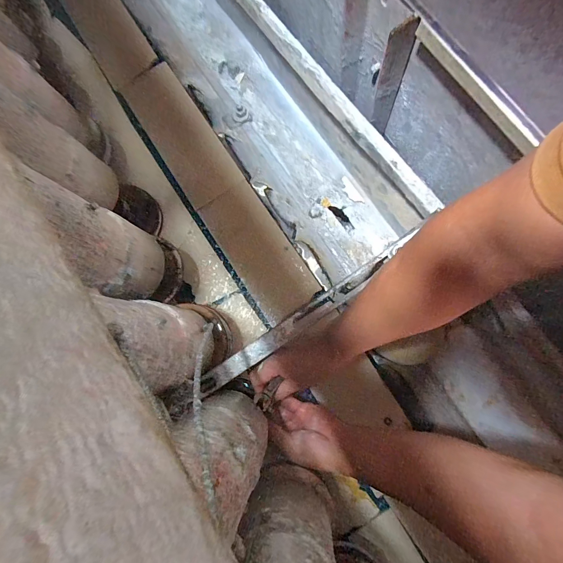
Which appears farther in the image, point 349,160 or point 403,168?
point 349,160

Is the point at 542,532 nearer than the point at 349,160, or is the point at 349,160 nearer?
the point at 542,532

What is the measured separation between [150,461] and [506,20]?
76.50 inches

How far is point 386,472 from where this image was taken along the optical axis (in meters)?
0.37

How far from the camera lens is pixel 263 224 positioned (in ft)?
1.99

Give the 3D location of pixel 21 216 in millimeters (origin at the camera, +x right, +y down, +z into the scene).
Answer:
(-91, -23, 114)

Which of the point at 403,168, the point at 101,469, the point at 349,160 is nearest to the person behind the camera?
the point at 101,469

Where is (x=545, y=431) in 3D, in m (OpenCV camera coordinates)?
(0.425, 0.241, 0.527)

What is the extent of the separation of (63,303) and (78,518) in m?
0.06

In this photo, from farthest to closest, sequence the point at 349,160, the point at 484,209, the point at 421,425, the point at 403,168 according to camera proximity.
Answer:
1. the point at 349,160
2. the point at 421,425
3. the point at 403,168
4. the point at 484,209

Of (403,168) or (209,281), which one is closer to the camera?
(403,168)

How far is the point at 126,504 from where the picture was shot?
0.08 meters

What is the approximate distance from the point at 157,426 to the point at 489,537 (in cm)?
33.4

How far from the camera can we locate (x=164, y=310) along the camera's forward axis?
35.4cm

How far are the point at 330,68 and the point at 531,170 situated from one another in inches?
22.43

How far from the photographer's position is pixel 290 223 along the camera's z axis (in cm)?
60.4

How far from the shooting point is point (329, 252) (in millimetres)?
595

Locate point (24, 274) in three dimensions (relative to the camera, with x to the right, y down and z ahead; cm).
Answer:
(-7.6, -0.2, 9.6)

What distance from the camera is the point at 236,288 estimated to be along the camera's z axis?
588mm

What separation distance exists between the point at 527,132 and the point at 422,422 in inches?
17.05

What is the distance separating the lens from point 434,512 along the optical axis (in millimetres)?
328

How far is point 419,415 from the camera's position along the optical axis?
0.54 meters

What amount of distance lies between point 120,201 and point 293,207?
11.81 inches
